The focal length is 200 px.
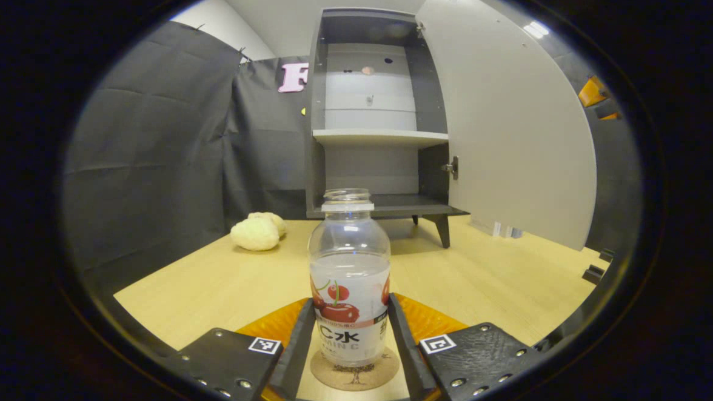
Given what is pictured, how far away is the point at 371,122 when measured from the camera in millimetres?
704

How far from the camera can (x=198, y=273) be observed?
318 millimetres

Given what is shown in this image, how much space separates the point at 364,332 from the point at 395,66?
1000mm

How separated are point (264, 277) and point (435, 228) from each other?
591 millimetres

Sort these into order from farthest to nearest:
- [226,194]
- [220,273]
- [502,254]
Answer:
[226,194] → [502,254] → [220,273]

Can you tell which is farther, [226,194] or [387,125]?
[226,194]

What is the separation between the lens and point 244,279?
13.18 inches

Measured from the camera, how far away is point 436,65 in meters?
0.40

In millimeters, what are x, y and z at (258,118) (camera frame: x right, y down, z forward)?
(-628, -604, 1038)

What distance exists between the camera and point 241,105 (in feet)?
3.25

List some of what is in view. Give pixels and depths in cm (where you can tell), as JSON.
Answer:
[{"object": "light wooden table", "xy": [218, 285], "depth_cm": 29.0}, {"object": "cabinet", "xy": [375, 110], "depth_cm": 69.9}, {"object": "round coaster", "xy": [355, 372]}]

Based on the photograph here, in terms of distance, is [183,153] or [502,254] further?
[183,153]

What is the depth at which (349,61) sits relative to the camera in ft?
2.16

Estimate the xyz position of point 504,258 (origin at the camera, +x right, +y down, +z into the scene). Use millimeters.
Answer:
(387, 173, 374)

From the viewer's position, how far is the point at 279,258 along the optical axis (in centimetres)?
45.4

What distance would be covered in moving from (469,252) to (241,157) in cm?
125.1

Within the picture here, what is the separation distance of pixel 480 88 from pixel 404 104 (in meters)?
0.49

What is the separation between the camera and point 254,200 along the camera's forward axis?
104.3 cm
